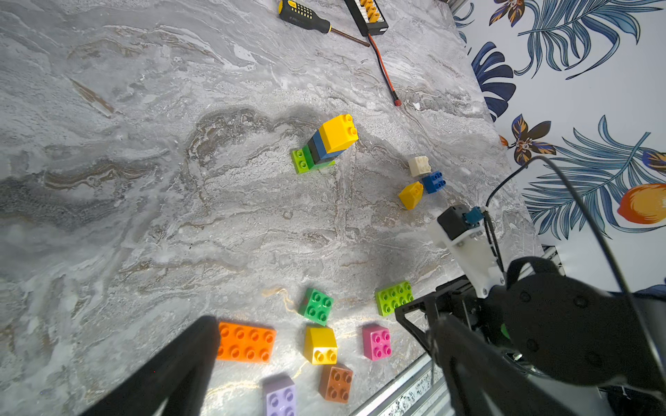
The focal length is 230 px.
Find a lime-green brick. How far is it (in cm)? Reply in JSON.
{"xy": [394, 296], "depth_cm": 34.9}
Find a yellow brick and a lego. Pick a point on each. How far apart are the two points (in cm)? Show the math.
Yellow brick: at (338, 132), depth ≈ 27.7 cm
Lego: at (246, 343), depth ≈ 25.3 cm
Difference across the image ≈ 24.3 cm
Depth difference = 27.7 − 25.3 = 2.4 cm
Straight-line distance = √(difference across the image² + depth difference²) = √(24.3² + 2.4²) = 24.4 cm
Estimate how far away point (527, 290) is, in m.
0.189
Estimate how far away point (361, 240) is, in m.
0.360
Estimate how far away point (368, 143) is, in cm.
41.3
